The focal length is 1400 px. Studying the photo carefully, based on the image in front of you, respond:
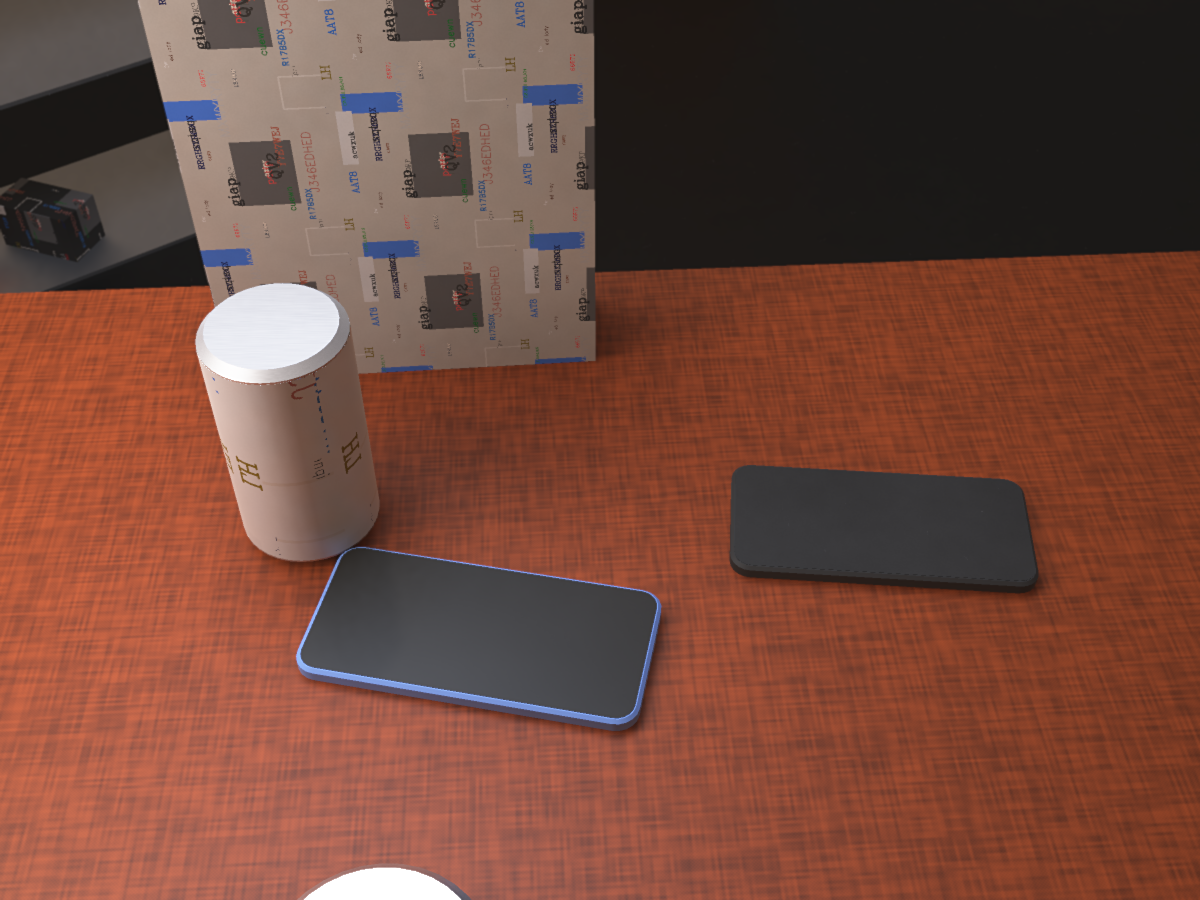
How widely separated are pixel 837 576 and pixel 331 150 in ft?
1.023

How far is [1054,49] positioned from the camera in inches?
94.87

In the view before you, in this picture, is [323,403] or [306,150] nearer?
[323,403]

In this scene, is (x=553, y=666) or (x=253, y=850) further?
(x=553, y=666)

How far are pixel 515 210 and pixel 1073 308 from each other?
333 millimetres

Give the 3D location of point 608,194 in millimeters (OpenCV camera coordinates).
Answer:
(13, -384, 2106)

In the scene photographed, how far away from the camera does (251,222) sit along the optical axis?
27.13 inches

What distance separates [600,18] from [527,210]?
190.8cm

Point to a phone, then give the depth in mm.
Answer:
(881, 529), 672 mm

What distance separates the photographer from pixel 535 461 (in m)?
0.717

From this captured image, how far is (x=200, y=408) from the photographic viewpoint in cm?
74.5

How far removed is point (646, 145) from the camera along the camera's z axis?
2.201 meters

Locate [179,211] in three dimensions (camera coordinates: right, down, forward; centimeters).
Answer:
(-62.0, -35.2, 206.8)

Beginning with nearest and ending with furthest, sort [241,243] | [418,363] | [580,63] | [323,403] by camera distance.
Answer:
[323,403], [580,63], [241,243], [418,363]

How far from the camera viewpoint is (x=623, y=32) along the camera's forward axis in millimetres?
2455

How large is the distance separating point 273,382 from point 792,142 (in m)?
1.741

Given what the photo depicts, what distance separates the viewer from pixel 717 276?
2.706ft

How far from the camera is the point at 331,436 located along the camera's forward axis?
0.618m
